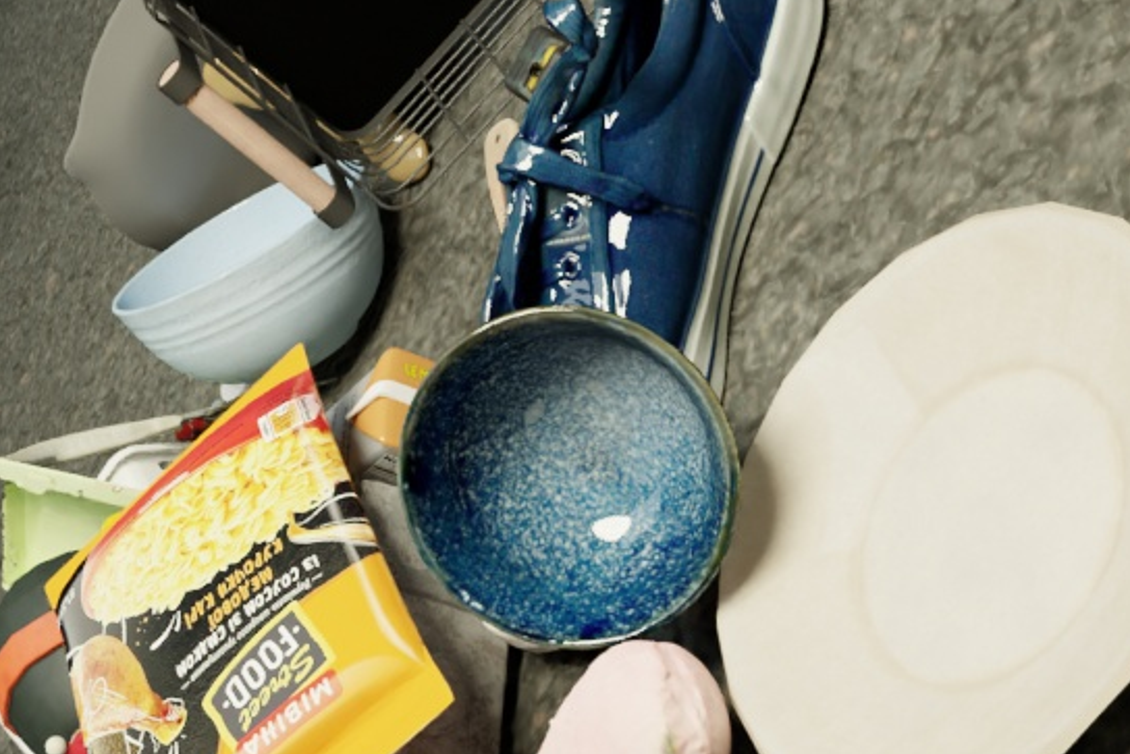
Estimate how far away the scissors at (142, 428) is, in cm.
105.4
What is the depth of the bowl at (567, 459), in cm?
64.7
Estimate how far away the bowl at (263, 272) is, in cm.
100.2
